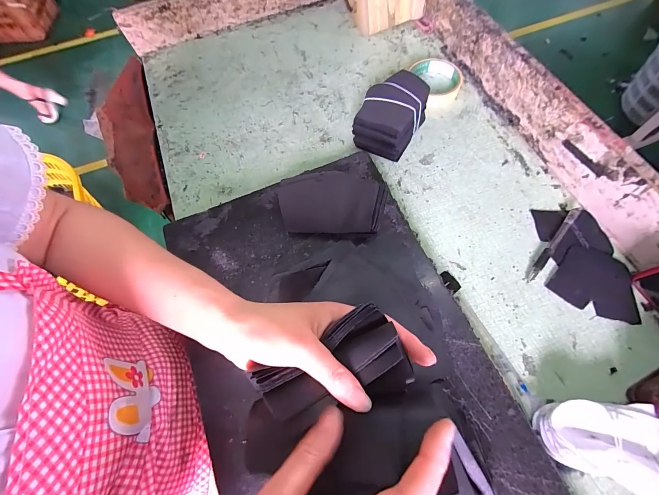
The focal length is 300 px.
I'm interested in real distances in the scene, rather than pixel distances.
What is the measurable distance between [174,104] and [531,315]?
63.4 centimetres

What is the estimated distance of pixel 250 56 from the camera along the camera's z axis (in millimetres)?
570

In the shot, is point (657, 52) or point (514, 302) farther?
point (657, 52)

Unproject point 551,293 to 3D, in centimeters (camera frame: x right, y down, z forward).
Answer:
(26.8, 5.6, 36.7)

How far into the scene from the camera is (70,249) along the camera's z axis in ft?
0.857

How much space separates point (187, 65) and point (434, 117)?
0.463m

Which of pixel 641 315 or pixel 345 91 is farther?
pixel 345 91

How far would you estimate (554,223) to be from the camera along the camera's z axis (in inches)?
15.83

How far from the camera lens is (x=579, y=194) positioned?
0.412m

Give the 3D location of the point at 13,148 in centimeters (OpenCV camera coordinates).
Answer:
(-23.5, -7.3, 22.5)

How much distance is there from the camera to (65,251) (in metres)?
0.262

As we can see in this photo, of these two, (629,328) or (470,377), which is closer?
(470,377)

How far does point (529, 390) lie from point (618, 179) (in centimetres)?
26.8

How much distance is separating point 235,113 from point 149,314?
38.2 centimetres

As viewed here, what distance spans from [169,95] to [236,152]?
0.199 meters

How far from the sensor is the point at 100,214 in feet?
0.957

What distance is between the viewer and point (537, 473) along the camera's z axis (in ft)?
0.911

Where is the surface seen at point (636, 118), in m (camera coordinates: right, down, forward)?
(1.526, -0.642, 1.509)

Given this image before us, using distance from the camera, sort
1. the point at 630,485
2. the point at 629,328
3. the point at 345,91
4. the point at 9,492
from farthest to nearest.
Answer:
the point at 345,91, the point at 629,328, the point at 630,485, the point at 9,492

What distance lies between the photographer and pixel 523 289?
370 mm

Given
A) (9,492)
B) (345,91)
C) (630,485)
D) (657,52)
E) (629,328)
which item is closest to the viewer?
(9,492)

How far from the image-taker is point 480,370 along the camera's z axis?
1.029 ft

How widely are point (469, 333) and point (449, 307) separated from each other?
0.034m
